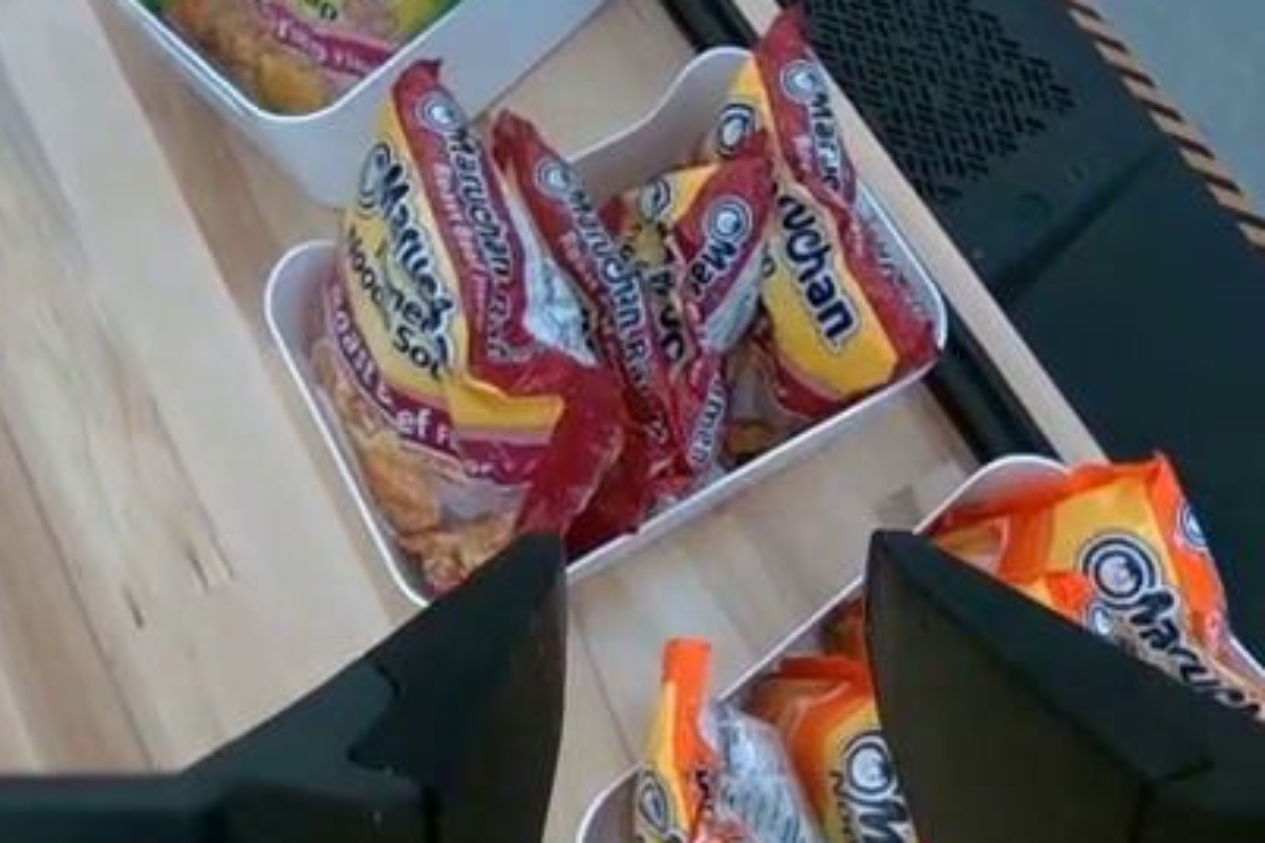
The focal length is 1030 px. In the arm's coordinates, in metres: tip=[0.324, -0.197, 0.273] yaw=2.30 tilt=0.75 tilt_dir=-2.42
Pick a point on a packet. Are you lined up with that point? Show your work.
Packet: at (467, 382)
Spot straight below the gripper: (656, 720)
Gap right in the picture: about -0.051 m
Gap up in the picture: about 0.084 m
Picture right, in the arm's axes = (cos(yaw), sin(yaw)) = (cos(2.30), sin(2.30)) = (-0.666, 0.746)
Picture up, in the arm's axes = (-sin(yaw), cos(yaw)) = (-0.746, -0.666)
Move = gap right * picture right + gap up * picture up = -0.051 * (-0.666, 0.746) + 0.084 * (-0.746, -0.666) = (-0.029, -0.094) m
New position = tip + move = (0.324, -0.197) + (-0.029, -0.094) = (0.295, -0.291) m
Length of the move = sqrt((-0.029)^2 + (-0.094)^2) = 0.098 m
Lined up (within 0.02 m)? 0.098 >= 0.02, so no
